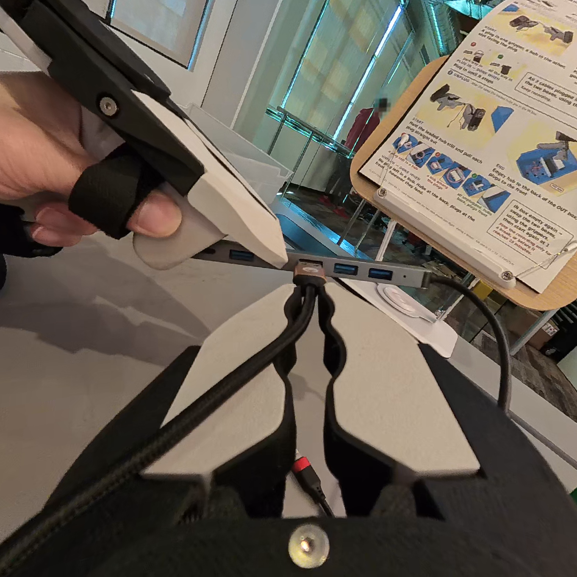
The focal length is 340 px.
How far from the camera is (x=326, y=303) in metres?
0.120

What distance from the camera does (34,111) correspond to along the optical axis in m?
0.151

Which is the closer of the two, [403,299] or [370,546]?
[370,546]

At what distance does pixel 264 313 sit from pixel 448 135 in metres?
0.467

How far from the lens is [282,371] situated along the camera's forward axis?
4.01 inches

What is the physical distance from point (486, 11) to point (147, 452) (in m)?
5.046

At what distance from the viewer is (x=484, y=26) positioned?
472mm

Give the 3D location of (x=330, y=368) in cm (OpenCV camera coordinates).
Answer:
(1.4, 2.6, 10.6)

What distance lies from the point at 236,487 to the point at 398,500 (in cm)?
3.1

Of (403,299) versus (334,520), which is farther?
(403,299)

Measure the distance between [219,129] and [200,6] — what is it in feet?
10.608

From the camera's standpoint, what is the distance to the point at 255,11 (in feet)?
9.836

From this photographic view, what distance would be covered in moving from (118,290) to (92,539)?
0.776 feet

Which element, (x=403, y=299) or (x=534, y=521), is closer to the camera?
(x=534, y=521)

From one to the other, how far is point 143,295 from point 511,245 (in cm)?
41.5

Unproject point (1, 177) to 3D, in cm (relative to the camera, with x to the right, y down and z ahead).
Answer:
(-11.1, -4.2, 14.5)

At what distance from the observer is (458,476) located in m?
0.059

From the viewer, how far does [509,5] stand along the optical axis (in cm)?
48.6

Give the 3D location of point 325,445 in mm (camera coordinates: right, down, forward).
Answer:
(9, 36, 76)

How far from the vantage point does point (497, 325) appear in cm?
21.0

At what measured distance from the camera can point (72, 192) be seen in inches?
5.78
